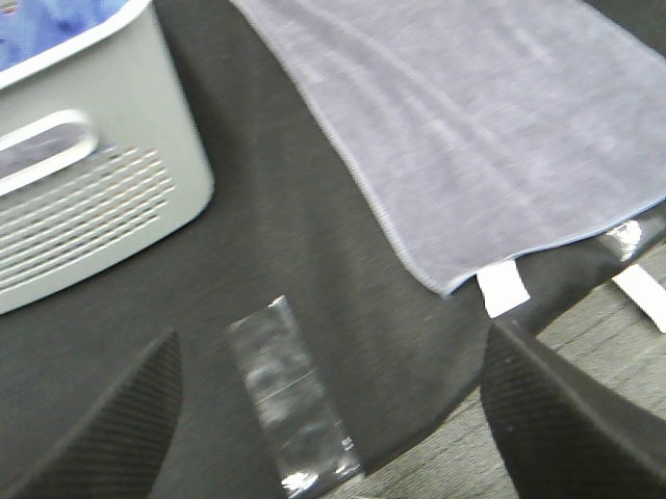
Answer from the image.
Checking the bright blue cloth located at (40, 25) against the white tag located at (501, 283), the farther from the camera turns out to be the bright blue cloth.
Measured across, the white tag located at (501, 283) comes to 3 centimeters.
